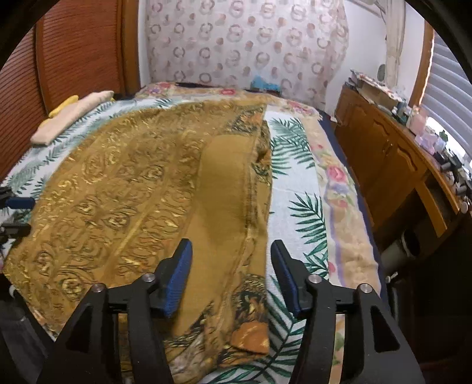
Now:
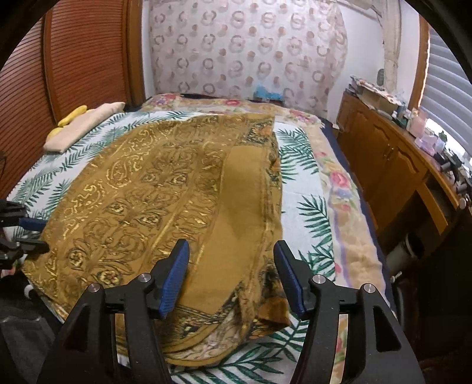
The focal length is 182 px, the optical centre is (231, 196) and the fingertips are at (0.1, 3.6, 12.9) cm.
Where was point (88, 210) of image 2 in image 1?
[60, 209]
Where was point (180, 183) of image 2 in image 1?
[155, 178]
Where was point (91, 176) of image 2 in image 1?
[67, 171]
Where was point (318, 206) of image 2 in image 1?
[313, 206]
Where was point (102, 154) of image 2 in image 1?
[80, 146]
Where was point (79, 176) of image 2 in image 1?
[56, 171]
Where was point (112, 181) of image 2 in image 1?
[87, 176]
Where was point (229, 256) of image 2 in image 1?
[201, 268]
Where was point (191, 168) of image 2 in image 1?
[168, 160]
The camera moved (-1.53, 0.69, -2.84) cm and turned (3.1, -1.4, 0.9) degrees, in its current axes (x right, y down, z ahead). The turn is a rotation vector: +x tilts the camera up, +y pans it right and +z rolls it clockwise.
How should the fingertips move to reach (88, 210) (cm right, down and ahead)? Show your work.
In image 1: (60, 209)
Lens distortion: too large to triangulate
Estimated depth ~ 15.3 cm
Right of the camera ~ -15.5 cm
Down from the camera ~ 1.6 cm
From the fingertips = (right, down, depth) - fingertips = (-15.5, 1.6, 15.3) - (0.1, 3.6, 12.9) = (-15.6, -2.0, 2.4) cm
Is that point where the fingertips would close? no
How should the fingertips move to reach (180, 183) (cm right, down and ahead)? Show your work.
In image 1: (155, 178)
Lens distortion: too large to triangulate
Estimated depth ~ 20.9 cm
Right of the camera ~ -6.0 cm
Down from the camera ~ -1.4 cm
From the fingertips = (right, down, depth) - fingertips = (-6.0, -1.4, 20.9) - (0.1, 3.6, 12.9) = (-6.1, -5.0, 8.0) cm
Is that point where the fingertips would close? no
